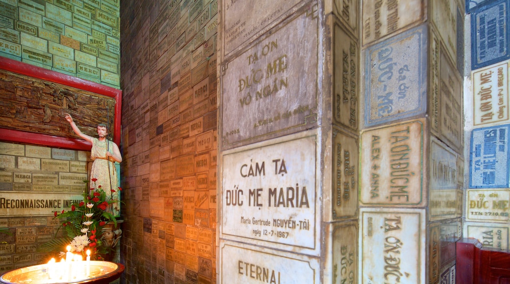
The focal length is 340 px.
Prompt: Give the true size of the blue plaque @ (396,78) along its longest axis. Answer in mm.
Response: Around 316 mm.

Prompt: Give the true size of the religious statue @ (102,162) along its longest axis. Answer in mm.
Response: Around 1074 mm.

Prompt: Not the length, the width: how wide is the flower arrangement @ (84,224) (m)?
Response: Around 0.572 m.

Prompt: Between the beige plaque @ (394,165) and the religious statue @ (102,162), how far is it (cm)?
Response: Around 287.9 cm.

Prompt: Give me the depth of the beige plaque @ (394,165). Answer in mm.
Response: Around 1044 mm.

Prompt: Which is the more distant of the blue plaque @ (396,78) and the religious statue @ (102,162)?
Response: The religious statue.

